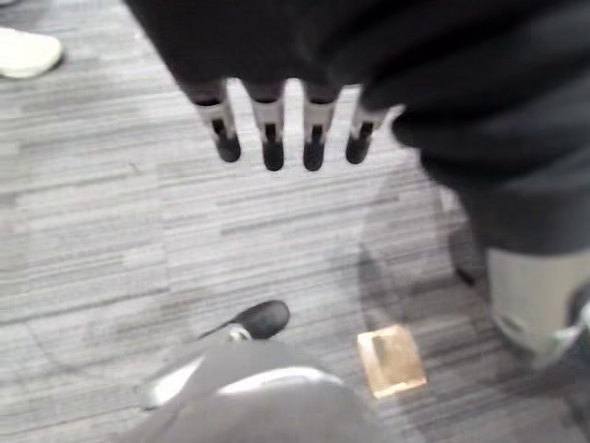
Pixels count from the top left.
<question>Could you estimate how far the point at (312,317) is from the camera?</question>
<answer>542 mm</answer>
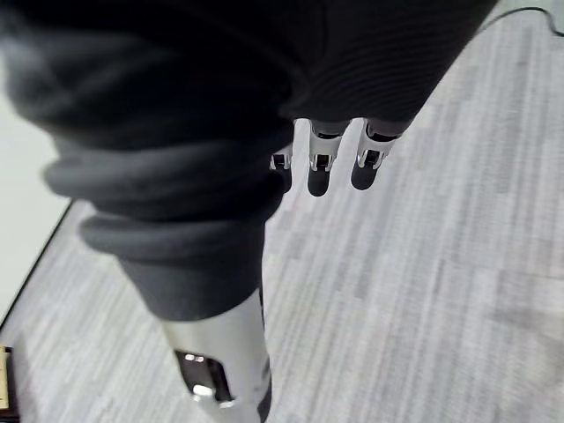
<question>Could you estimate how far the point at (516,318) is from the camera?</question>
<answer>492 mm</answer>
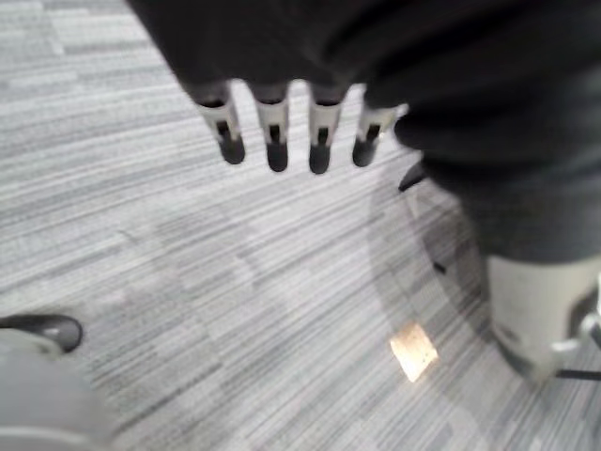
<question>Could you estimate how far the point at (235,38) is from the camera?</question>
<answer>67 mm</answer>
